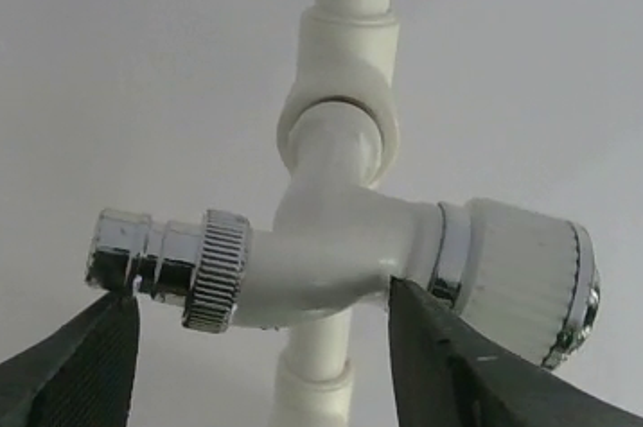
**Question:** What's the left-right separation from the fingertips to the white faucet near (336, 261) in cm?
**Answer:** 1.6 right

**Question:** What is the forward (approach-axis) distance from the jaw tips to the white faucet near (336, 261) in cm?
**Answer:** 1.0

